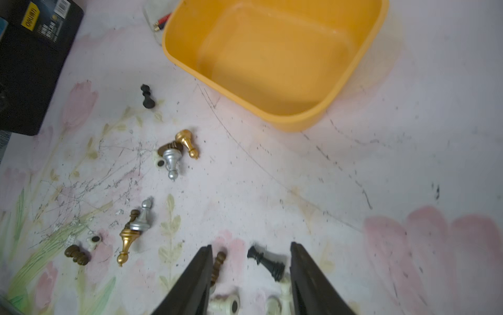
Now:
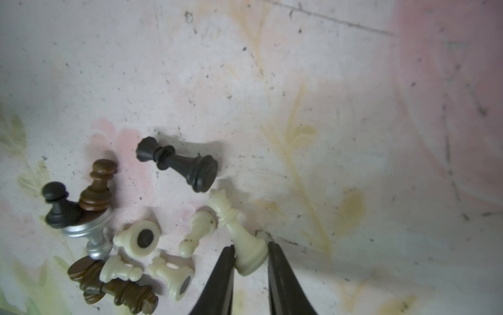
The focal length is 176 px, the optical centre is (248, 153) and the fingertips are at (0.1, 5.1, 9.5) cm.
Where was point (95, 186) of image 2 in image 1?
[215, 266]
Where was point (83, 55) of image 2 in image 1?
[228, 200]
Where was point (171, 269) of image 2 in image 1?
out of view
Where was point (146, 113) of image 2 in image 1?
[251, 234]
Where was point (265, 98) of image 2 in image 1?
[310, 243]
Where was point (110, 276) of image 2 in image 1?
out of view
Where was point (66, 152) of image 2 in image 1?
[198, 241]
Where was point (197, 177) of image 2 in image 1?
[278, 274]
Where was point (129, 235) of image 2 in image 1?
[228, 303]
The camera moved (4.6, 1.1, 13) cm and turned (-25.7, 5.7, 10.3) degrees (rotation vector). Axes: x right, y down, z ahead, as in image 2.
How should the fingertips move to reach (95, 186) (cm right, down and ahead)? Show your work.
In image 1: (215, 266)
Lens distortion: small
With the camera's turn undone = (215, 266) rotated by (25.7, -5.7, -10.3) degrees = (215, 181)
Parallax in x = 215 - 95 = 120 px
Pixels from centre = 215 - 248 = -33 px
Depth = (focal length * move right - pixels from centre * move ahead) / parallax = (176 * 4.6 - (-33) * 13) / 120 = (809.6 - (-429)) / 120 = 1238.6 / 120 = 10.3 cm
Right of the camera = (x - centre x) * depth / focal length = (95 - 248) * 10.3 / 176 = -9.0 cm
Down from the camera = (y - centre y) * depth / focal length = (186 - 153) * 10.3 / 176 = 1.9 cm
From the fingertips = (right, down, depth) - fingertips = (-9.0, 1.9, 10.3) - (0.1, 5.1, 9.5) = (-9.1, -3.2, 0.8) cm
Between the fingers? no
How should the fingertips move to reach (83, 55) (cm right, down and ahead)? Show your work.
In image 1: (228, 200)
Lens distortion: small
With the camera's turn undone = (228, 200) rotated by (25.7, -5.7, -10.3) degrees = (212, 124)
Parallax in x = 212 - 83 = 129 px
Pixels from centre = 212 - 248 = -36 px
Depth = (focal length * move right - pixels from centre * move ahead) / parallax = (176 * 4.6 - (-36) * 13) / 129 = (809.6 - (-468)) / 129 = 1277.6 / 129 = 9.9 cm
Right of the camera ~ -9.4 cm
Down from the camera ~ -5.2 cm
From the fingertips = (right, down, depth) - fingertips = (-9.4, -5.2, 9.9) - (0.1, 5.1, 9.5) = (-9.5, -10.3, 0.4) cm
Between the fingers? no
